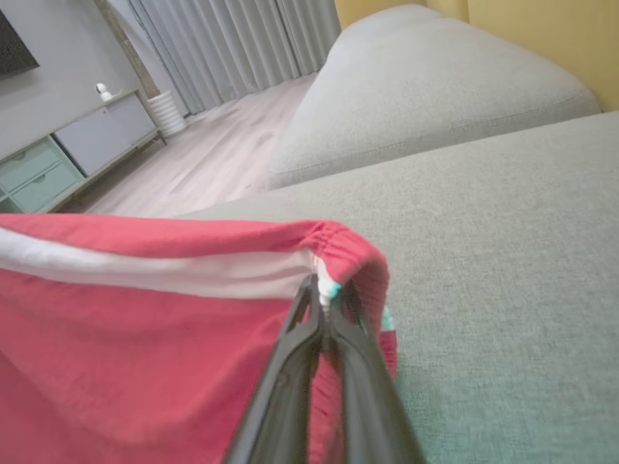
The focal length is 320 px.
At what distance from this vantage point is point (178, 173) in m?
2.130

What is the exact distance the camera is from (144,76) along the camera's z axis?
3132mm

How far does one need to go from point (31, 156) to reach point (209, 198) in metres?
1.225

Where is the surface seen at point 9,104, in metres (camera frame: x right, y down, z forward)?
(-1.979, -0.841, 2.145)

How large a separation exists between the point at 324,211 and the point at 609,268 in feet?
0.694

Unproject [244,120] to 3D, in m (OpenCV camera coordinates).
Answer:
(-0.539, -0.931, 2.752)

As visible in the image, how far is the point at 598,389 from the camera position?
0.394 feet

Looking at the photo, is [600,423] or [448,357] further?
[448,357]

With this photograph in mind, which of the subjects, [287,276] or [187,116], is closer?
[287,276]

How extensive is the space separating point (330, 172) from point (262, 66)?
3.525m

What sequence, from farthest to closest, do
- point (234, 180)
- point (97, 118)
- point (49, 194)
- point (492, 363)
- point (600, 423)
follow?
1. point (97, 118)
2. point (49, 194)
3. point (234, 180)
4. point (492, 363)
5. point (600, 423)

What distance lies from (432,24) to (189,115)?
3518 mm

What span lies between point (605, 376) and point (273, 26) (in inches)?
153.73

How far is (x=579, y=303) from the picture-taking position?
151 mm

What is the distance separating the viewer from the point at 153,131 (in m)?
2.893

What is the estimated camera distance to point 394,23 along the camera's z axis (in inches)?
57.99

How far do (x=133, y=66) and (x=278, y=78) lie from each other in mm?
1411

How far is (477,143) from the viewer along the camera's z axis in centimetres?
34.5

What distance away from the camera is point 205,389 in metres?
0.134

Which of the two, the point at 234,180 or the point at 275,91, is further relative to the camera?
the point at 275,91

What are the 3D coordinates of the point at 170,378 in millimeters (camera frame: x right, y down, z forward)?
(-63, 66, 140)

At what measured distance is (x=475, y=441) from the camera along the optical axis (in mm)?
122

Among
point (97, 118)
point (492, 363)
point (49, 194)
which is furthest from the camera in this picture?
point (97, 118)
